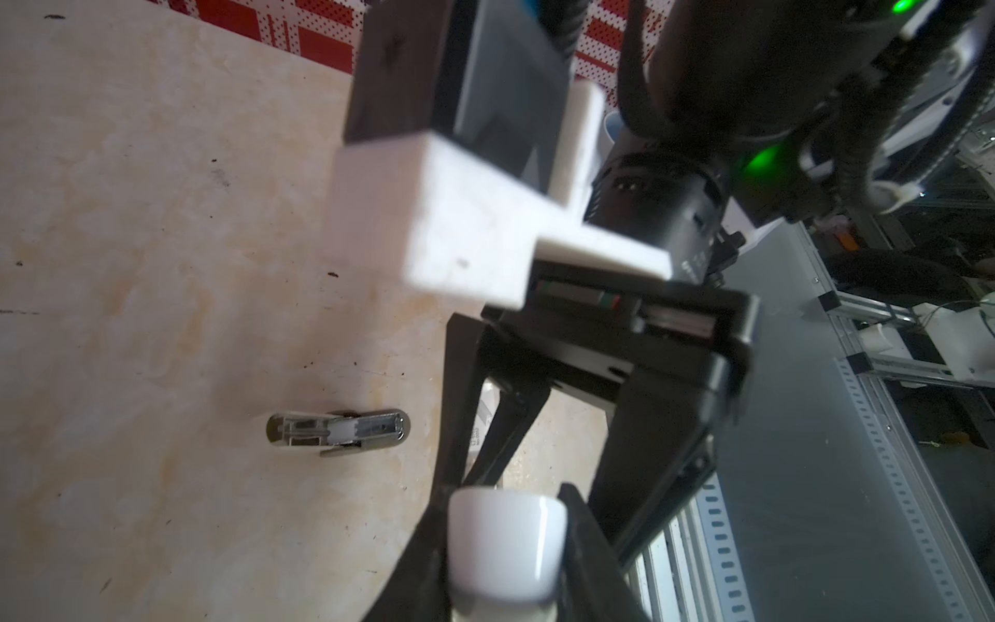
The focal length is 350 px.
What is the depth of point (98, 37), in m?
0.339
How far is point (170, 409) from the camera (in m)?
0.244
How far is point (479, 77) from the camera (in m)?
0.051
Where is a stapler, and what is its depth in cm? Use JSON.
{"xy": [368, 428], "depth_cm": 27.0}
